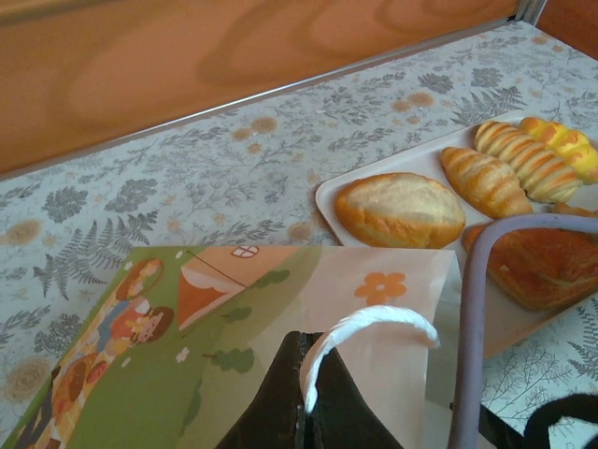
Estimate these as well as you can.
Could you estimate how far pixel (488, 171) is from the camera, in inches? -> approximately 17.0 in
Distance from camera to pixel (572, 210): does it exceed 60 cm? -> no
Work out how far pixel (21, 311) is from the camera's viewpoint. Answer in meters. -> approximately 0.395 m
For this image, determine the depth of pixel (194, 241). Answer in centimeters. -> approximately 44.4 cm
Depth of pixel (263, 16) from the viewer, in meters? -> approximately 0.560 m
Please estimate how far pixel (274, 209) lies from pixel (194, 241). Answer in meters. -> approximately 0.107 m
